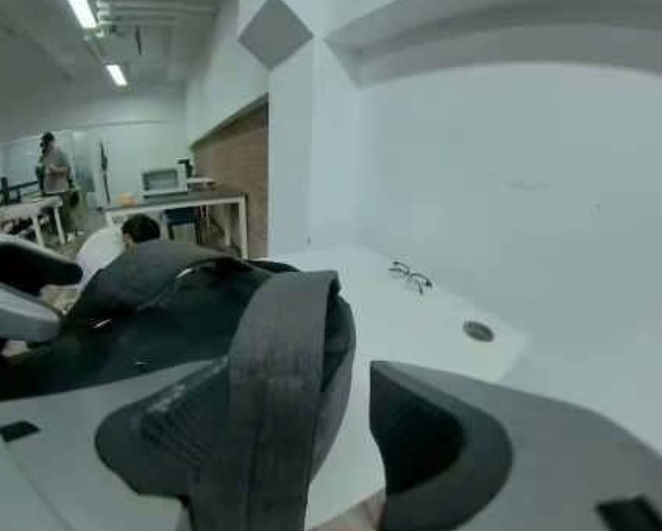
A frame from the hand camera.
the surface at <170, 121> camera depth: 4.10 m
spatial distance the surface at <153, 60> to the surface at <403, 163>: 5.54 m
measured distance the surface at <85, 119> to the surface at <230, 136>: 4.65 m
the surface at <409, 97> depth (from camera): 0.62 m
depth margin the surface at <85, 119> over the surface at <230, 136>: 0.65 m
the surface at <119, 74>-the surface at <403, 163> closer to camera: the surface at <403, 163>
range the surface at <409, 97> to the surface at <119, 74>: 5.61 m
